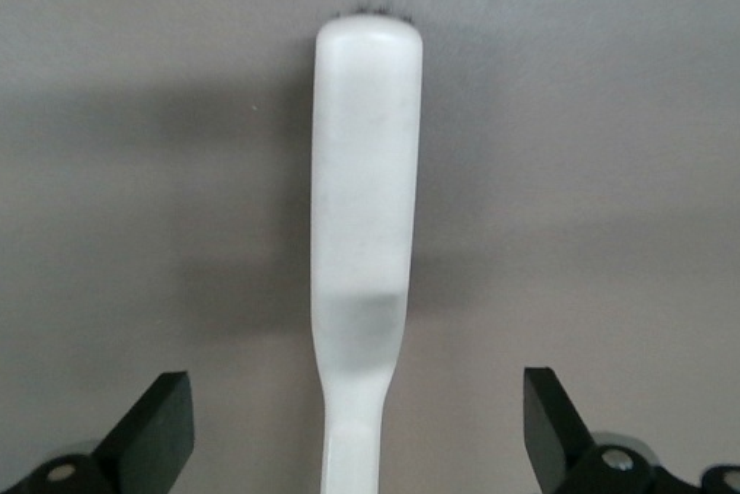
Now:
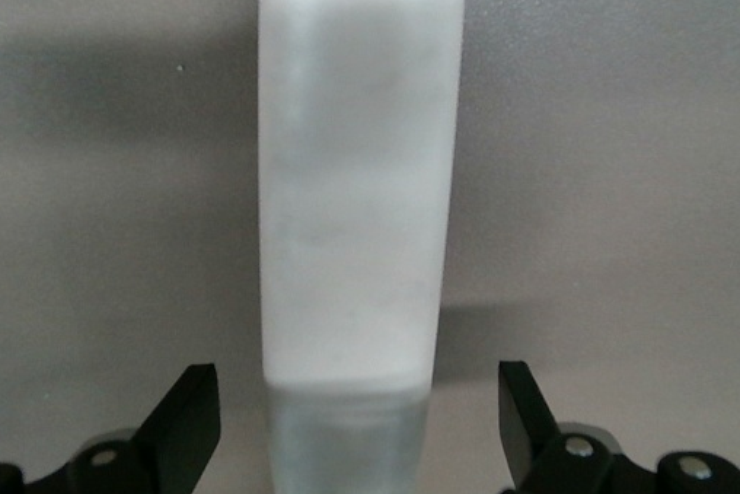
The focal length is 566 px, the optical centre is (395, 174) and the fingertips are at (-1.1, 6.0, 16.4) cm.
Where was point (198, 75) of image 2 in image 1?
[266, 111]
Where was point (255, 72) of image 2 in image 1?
[310, 111]
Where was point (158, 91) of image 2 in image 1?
[240, 120]
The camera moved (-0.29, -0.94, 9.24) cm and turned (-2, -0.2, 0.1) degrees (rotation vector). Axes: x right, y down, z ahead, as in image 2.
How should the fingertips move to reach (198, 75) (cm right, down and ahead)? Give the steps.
In image 1: (266, 111)
Lens distortion: small
Without the rotation = (266, 111) rotated by (2, 0.2, -0.1) degrees = (267, 91)
Shift in x = 267 - 198 = 69 px
Pixels from centre = 267 - 395 = -128 px
Depth = (focal length · move right - pixels from centre · move ahead) / shift = (566 · (-0.29) - (-128) · 9.24) / 69 = (-164.14 - (-1182.72)) / 69 = 1018.58 / 69 = 14.8 cm
Right of the camera = (x - centre x) · depth / focal length = (198 - 395) · 14.8 / 566 = -5.2 cm
Down from the camera = (y - centre y) · depth / focal length = (75 - 174) · 14.8 / 566 = -2.6 cm
From the fingertips = (right, down, depth) - fingertips = (-5.2, -2.6, 14.8) - (-1.1, 6.0, 16.4) = (-4.1, -8.6, -1.6) cm
If I closed now, would that point be between the fingertips? no
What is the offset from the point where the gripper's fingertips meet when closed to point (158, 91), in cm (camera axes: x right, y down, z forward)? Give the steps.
In image 1: (240, 120)
Lens distortion: small
Without the rotation = (240, 120) rotated by (2, 0.2, -0.1) degrees = (241, 100)
Shift in x = 241 - 158 = 83 px
Pixels from centre = 241 - 395 = -154 px
Depth = (focal length · move right - pixels from centre · move ahead) / shift = (566 · (-0.29) - (-154) · 9.24) / 83 = (-164.14 - (-1422.96)) / 83 = 1258.82 / 83 = 15.2 cm
Right of the camera = (x - centre x) · depth / focal length = (158 - 395) · 15.2 / 566 = -6.4 cm
Down from the camera = (y - centre y) · depth / focal length = (91 - 174) · 15.2 / 566 = -2.2 cm
From the fingertips = (right, down, depth) - fingertips = (-6.4, -2.2, 15.2) - (-1.1, 6.0, 16.4) = (-5.3, -8.2, -1.2) cm
If I closed now, would that point be between the fingertips? no
